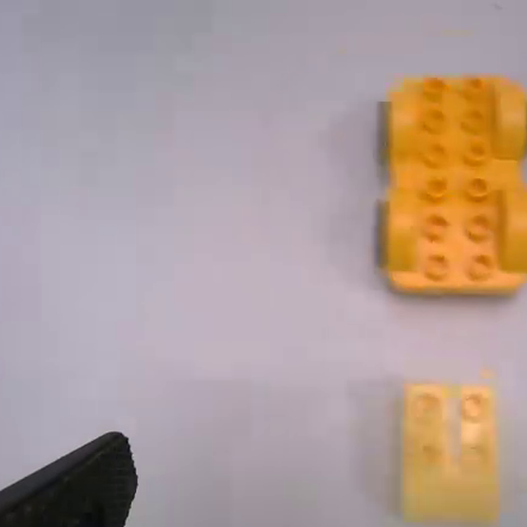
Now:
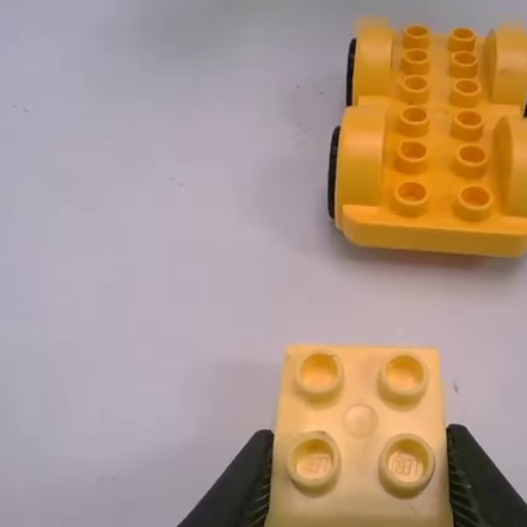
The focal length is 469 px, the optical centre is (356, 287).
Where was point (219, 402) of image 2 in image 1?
[325, 405]
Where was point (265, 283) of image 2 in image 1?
[340, 317]
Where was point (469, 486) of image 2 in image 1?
on the gripper
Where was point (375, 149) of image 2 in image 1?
[410, 237]
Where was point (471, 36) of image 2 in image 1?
[479, 87]
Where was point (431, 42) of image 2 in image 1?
[447, 97]
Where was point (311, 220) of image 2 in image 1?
[364, 260]
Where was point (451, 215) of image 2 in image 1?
[465, 276]
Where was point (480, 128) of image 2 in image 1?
[486, 195]
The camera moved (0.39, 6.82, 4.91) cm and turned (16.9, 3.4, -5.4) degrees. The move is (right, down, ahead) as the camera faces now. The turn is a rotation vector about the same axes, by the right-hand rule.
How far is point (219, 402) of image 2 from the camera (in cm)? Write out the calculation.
Match in image 1: (325, 405)
Lens distortion: small
With the camera's turn undone = (325, 405) rotated by (-16.9, -3.4, 5.4) degrees = (271, 565)
Parallax in y = 565 - 402 = 163 px
Pixels from centre = 565 - 287 = 278 px
Depth = (focal length * move down - pixels from centre * move ahead) / parallax = (469 * 6.82 - 278 * 4.91) / 163 = (3198.58 - 1364.98) / 163 = 1833.6 / 163 = 11.2 cm
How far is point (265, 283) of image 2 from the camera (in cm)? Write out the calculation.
Match in image 1: (340, 317)
Lens distortion: small
With the camera's turn undone = (340, 317) rotated by (-16.9, -3.4, 5.4) degrees = (300, 460)
Parallax in y = 460 - 283 = 177 px
Pixels from centre = 460 - 287 = 173 px
Depth = (focal length * move down - pixels from centre * move ahead) / parallax = (469 * 6.82 - 173 * 4.91) / 177 = (3198.58 - 849.43) / 177 = 2349.15 / 177 = 13.3 cm
